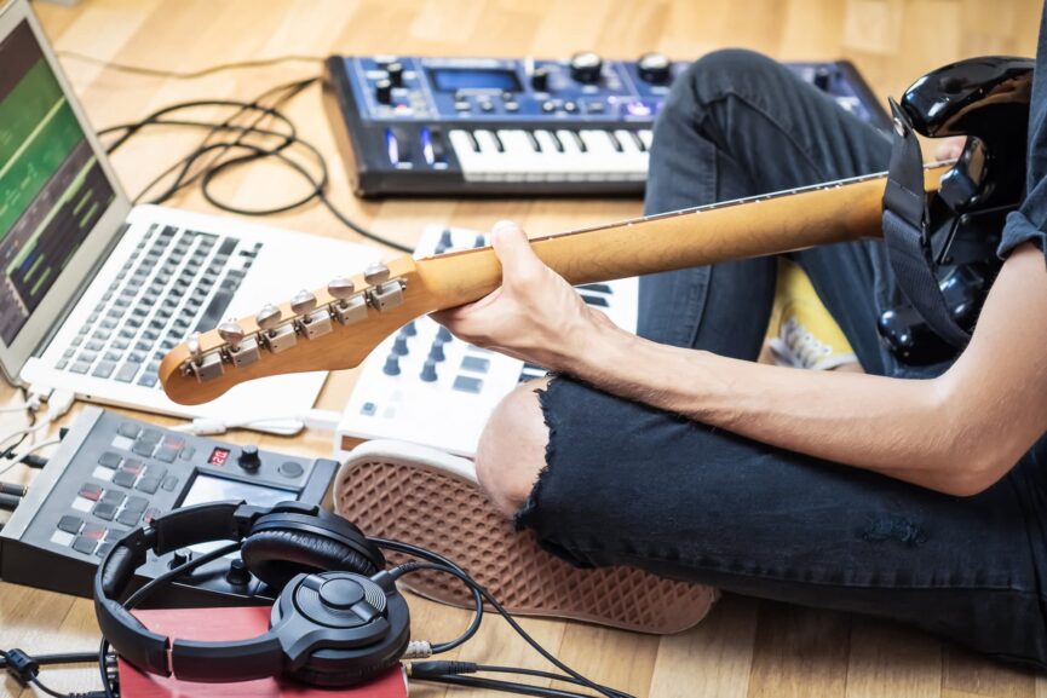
How big is the over-ear headphones along its longest side?
(a) 0.20 m
(b) 0.05 m
(c) 0.10 m
Answer: (a) 0.20 m
Checking: how far is the over-ear headphones at [305, 611] from the midi keyboard at [518, 120]?
(a) 0.71 m
(b) 0.17 m
(c) 0.45 m
(d) 0.28 m
Answer: (a) 0.71 m
Along whichever side is longest, how long is the midi keyboard at [518, 120]?
(a) 0.74 m
(b) 0.51 m
Answer: (b) 0.51 m
need distance the laptop keyboard at [159, 303] to the sneaker at [494, 546]
(a) 0.38 m
(b) 0.58 m
(c) 1.37 m
(d) 0.89 m
Answer: (a) 0.38 m
Looking at this picture, how long is the sneaker at [494, 546]?
(a) 0.27 m
(b) 0.42 m
(c) 0.64 m
(d) 0.98 m
Answer: (a) 0.27 m
